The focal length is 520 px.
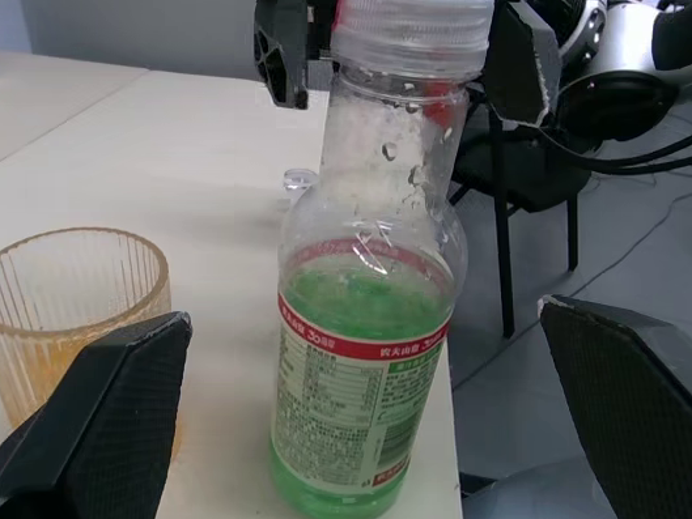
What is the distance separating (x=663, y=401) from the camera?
6.9 centimetres

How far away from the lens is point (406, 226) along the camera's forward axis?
15.8 cm

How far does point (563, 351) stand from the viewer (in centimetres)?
9.3

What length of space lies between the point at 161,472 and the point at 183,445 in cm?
16.9

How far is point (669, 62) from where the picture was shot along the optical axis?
0.31 meters

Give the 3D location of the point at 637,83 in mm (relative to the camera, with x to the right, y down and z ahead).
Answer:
(174, -105, 320)

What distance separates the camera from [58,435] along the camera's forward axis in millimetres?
58

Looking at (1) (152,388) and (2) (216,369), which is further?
(2) (216,369)

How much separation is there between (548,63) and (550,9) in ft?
0.59

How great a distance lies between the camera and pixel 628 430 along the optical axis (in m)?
0.08

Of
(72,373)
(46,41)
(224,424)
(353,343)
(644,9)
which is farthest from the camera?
(46,41)

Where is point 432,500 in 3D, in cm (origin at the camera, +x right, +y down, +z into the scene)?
(3.8, 10.6, 22.7)

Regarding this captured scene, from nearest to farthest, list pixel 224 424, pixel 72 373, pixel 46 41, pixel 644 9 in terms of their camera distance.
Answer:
1. pixel 72 373
2. pixel 224 424
3. pixel 644 9
4. pixel 46 41

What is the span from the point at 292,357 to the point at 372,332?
35mm

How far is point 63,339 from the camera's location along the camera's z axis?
0.16 m

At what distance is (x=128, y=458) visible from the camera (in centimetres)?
6.8

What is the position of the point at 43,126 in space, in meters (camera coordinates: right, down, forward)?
(-0.312, -0.138, 0.515)

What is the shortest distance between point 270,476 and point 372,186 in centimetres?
14.6

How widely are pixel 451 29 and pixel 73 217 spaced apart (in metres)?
0.35

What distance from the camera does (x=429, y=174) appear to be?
0.15 metres

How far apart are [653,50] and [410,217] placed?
10.03 inches

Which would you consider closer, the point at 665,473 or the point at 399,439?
the point at 665,473

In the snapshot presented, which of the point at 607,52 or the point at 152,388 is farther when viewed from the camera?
the point at 607,52
